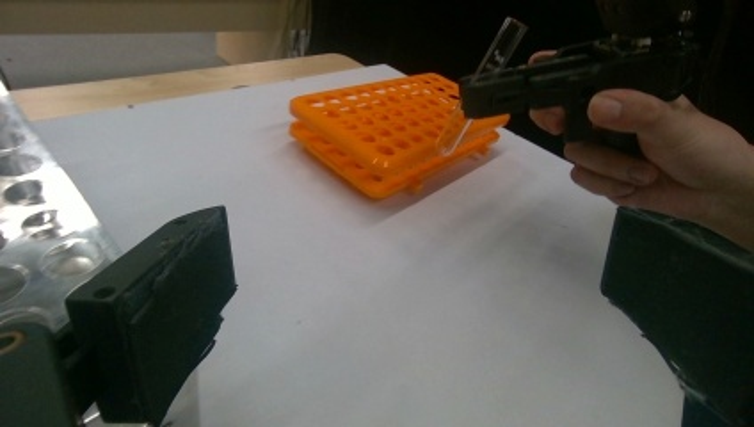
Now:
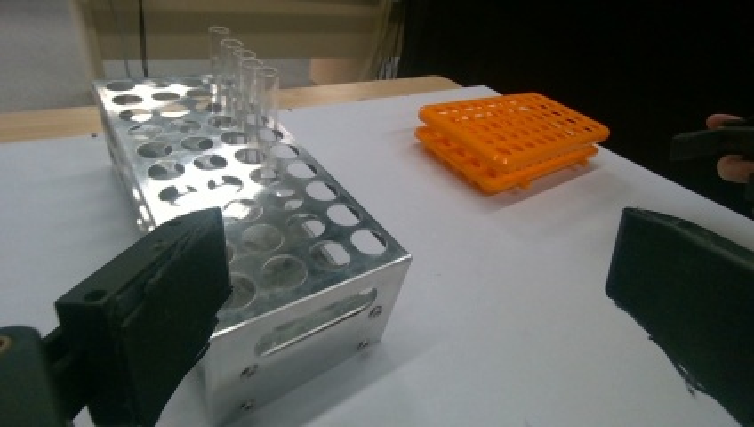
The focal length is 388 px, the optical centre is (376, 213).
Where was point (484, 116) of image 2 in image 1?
[369, 105]
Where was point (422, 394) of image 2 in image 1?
out of view
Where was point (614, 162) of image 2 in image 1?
[517, 146]
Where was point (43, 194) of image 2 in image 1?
out of view
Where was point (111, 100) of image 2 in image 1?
out of view
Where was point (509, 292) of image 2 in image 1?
[387, 333]
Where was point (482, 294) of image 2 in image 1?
[353, 342]
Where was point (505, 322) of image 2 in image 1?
[378, 379]
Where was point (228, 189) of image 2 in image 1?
out of view
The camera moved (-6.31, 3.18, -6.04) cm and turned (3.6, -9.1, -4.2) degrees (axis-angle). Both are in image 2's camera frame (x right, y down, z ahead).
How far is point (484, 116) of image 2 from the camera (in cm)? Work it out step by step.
In image 1: (369, 105)
Lens distortion: small
Corrected for the turn = (369, 105) rotated by (-3.6, 9.1, 4.2) degrees = (438, 132)
Shift in x = 438 - 484 = -46 px
Pixels from centre = 438 - 376 = 62 px
Depth = (focal length · move right - pixels from centre · move ahead) / shift = (388 · (-6.31) - 62 · (-6.04)) / (-46) = (-2448.28 - (-374.48)) / (-46) = -2073.8 / (-46) = 45.1 cm
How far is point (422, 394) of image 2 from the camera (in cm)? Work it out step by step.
In image 1: out of view, so can't triangulate
Estimated depth ≈ 21.6 cm
